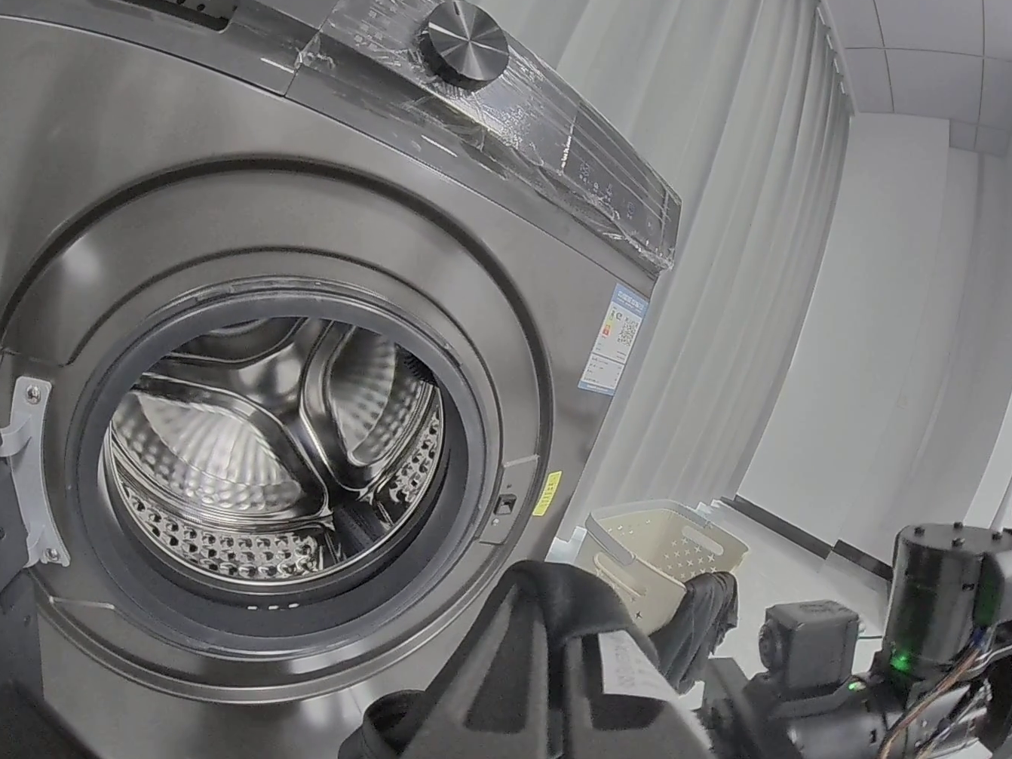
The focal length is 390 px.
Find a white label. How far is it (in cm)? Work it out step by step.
Location: (629, 308)
Edge pixels: (595, 392), (633, 292)
Size in the image = sqrt((633 - 595)^2 + (392 - 292)^2) = 107 px
True size ≈ 11.6 cm
Depth = focal length * true size / size in the image = 390 * 11.6 / 107 = 42.3 cm
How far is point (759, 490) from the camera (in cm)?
219.0
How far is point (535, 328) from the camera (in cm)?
33.9
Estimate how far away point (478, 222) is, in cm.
26.8
